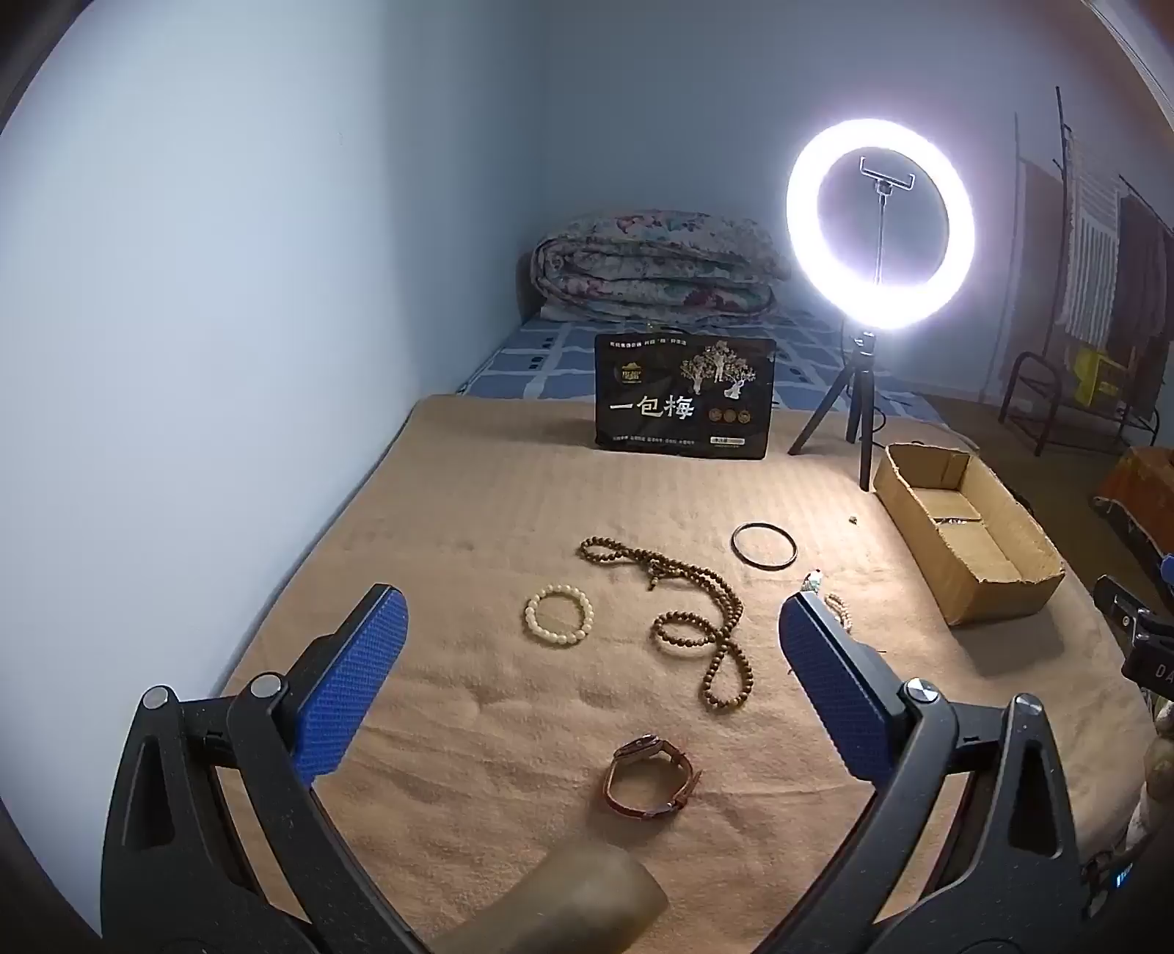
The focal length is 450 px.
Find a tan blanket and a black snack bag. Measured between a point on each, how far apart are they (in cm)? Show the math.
Tan blanket: pixel (478, 756), depth ~ 25.9 cm
Black snack bag: pixel (670, 392), depth ~ 58.5 cm
Gap in the image plane ~ 34.9 cm
Depth gap = 58.5 - 25.9 = 32.6 cm
Distance = sqrt(gap in the image plane**2 + depth gap**2) = sqrt(34.9**2 + 32.6**2) = 47.8 cm
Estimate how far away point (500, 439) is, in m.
0.630
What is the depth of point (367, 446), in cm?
56.8
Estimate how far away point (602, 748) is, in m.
0.268
